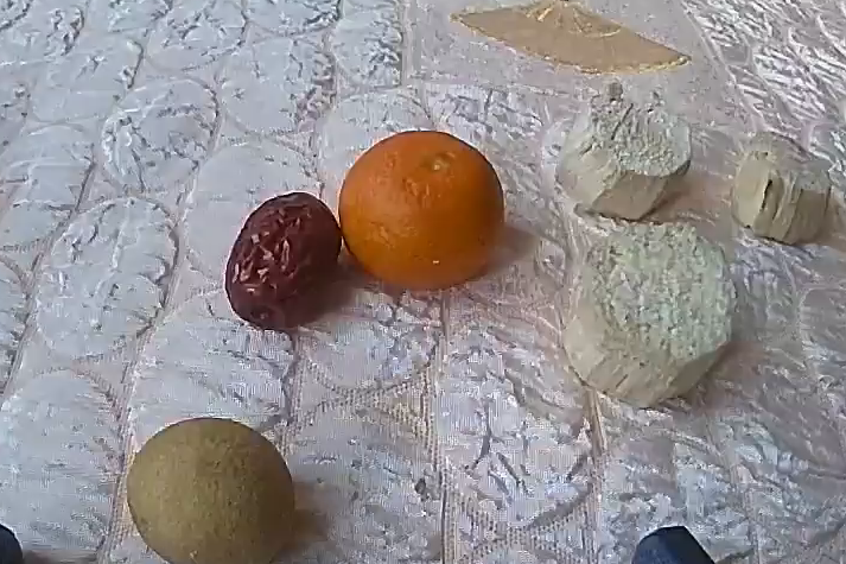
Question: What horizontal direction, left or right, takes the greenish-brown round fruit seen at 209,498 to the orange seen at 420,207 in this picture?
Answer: right

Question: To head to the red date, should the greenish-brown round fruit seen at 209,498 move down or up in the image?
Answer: up

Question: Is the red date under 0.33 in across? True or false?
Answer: false

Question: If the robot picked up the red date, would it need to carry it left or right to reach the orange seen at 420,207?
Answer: right

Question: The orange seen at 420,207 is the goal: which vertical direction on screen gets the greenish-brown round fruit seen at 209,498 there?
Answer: up

